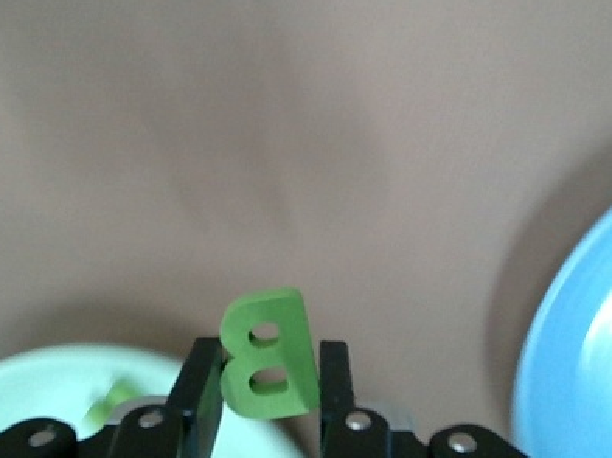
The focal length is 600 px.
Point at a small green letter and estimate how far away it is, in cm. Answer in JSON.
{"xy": [269, 370], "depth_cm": 15.4}
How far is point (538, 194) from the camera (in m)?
0.230
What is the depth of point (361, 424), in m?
0.117
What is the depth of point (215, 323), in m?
0.252
